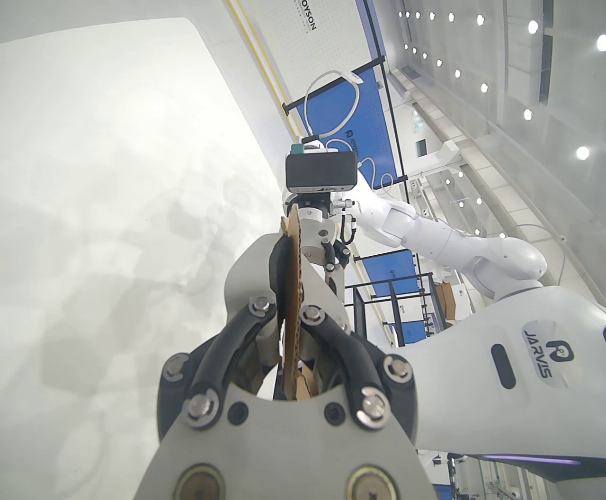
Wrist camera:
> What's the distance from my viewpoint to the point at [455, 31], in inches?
About 169.1 in.
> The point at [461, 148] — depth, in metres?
Somewhere near 5.017 m.
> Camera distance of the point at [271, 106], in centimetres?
About 247.3 cm from the camera.
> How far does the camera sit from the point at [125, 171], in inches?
Close to 10.5 in.
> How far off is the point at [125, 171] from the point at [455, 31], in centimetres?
Roughly 716.0 cm.
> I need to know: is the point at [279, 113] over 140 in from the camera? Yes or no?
No.
